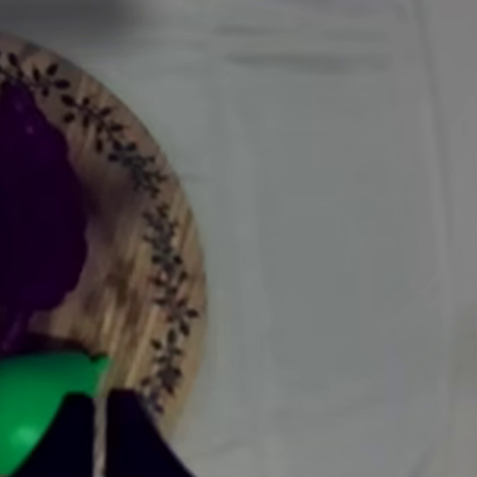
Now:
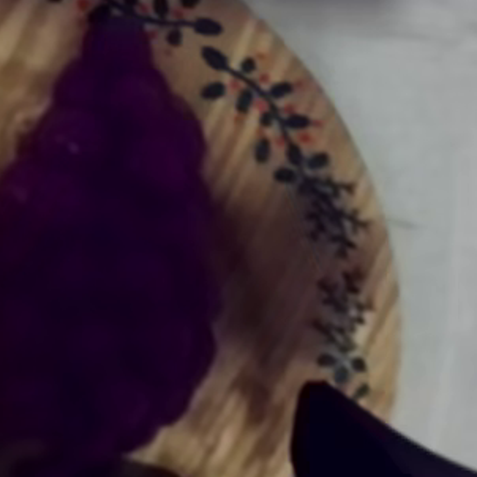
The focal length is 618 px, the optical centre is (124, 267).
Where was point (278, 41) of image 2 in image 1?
[101, 85]
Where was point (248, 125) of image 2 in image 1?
[90, 133]
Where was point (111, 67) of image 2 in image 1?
[17, 110]
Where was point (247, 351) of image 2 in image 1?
[109, 259]
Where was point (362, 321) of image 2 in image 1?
[173, 233]
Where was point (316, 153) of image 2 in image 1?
[129, 143]
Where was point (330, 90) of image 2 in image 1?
[134, 109]
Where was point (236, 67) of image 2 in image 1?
[79, 103]
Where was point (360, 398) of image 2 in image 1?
[183, 281]
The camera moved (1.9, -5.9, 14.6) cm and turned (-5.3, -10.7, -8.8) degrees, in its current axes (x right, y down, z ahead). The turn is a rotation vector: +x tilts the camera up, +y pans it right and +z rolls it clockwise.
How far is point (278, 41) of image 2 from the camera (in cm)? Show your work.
In image 1: (101, 85)
Lens distortion: too large to triangulate
Depth by eye ≈ 16.8 cm
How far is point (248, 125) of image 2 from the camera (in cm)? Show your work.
In image 1: (90, 133)
Lens distortion: too large to triangulate
Depth by eye ≈ 17.4 cm
